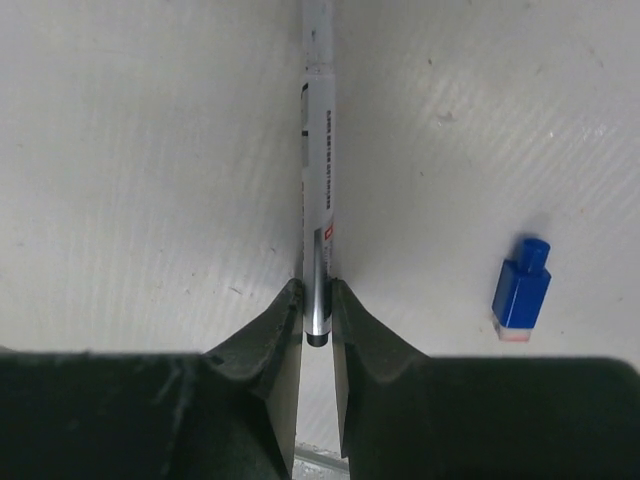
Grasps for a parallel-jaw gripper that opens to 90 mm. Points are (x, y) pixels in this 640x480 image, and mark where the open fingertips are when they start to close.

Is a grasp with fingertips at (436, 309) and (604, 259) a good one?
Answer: Yes

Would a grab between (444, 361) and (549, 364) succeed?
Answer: No

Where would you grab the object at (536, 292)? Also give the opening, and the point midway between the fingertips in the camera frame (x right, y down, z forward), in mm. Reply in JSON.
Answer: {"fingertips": [[469, 281], [564, 289]], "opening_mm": 36, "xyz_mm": [73, 16, 144]}

